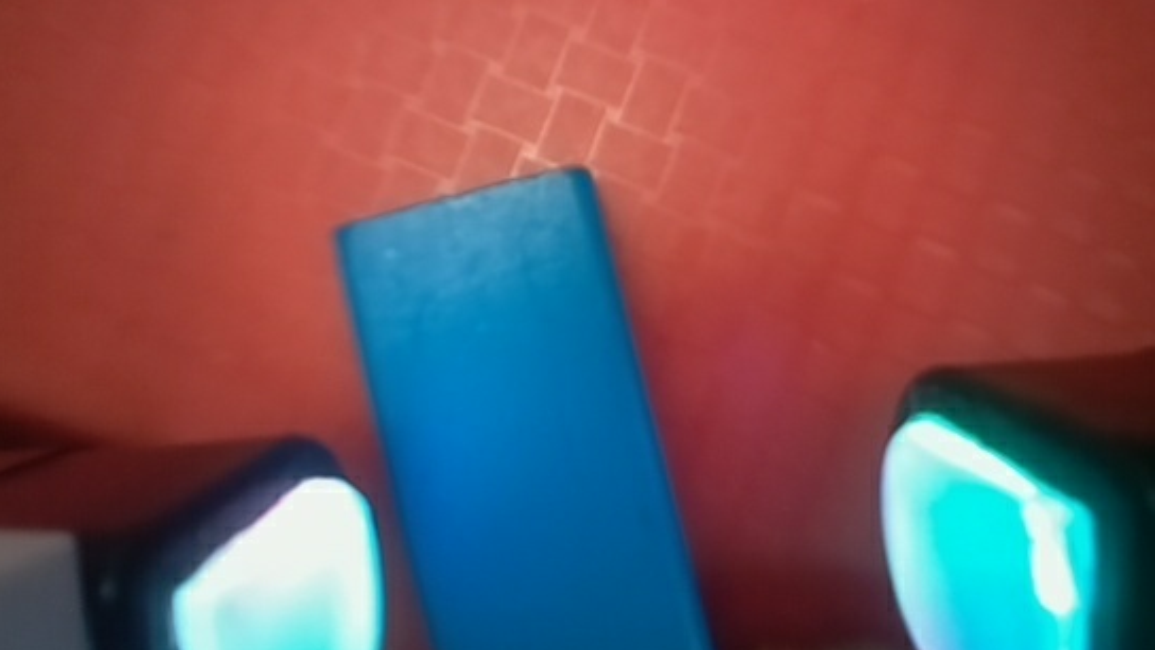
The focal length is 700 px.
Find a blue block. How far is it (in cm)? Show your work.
Location: (542, 527)
Opposite edges: (399, 508), (656, 441)
Size in the image = sqrt((656 - 399)^2 + (508 - 441)^2) = 266 px
True size ≈ 2.6 cm
Depth = focal length * true size / size in the image = 700 * 2.6 / 266 = 6.8 cm
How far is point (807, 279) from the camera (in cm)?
8.6
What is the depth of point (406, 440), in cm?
6.8
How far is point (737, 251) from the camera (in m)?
0.087
